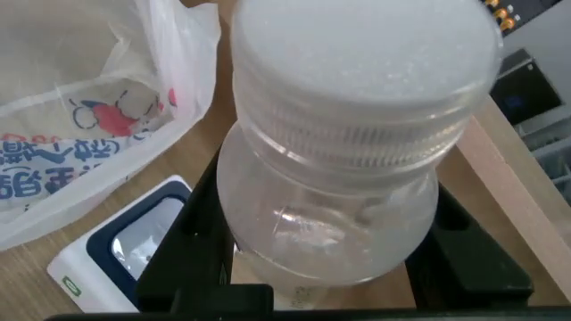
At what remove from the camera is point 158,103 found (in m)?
0.350

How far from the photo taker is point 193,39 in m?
0.302

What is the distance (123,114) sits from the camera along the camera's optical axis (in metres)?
0.324

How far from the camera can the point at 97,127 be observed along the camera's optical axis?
302 millimetres

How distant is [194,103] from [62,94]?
0.127 metres

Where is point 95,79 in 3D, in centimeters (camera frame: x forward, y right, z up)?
(31.6, -20.6, 8.5)

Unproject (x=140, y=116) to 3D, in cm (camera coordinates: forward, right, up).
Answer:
(33.5, -16.6, 4.8)

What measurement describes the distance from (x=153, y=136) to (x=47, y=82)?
114 millimetres

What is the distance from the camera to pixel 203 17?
30.4cm

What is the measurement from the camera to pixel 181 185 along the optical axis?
12.05 inches

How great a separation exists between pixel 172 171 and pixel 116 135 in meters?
0.069

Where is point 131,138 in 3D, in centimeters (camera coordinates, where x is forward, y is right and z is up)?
(31.5, -16.6, 2.1)

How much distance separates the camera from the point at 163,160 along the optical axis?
33.5cm

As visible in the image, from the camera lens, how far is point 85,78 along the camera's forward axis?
12.13 inches

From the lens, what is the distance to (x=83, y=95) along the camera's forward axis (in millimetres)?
304
